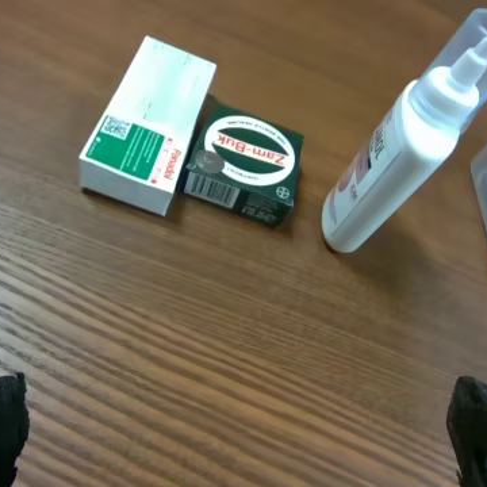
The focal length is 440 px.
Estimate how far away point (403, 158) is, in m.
0.205
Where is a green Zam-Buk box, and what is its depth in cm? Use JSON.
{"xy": [244, 167], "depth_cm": 25.5}
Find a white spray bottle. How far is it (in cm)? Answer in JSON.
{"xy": [415, 137], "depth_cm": 20.0}
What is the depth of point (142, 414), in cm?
19.3
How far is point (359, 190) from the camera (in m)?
0.235
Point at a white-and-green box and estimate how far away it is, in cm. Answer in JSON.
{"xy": [135, 150], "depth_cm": 23.5}
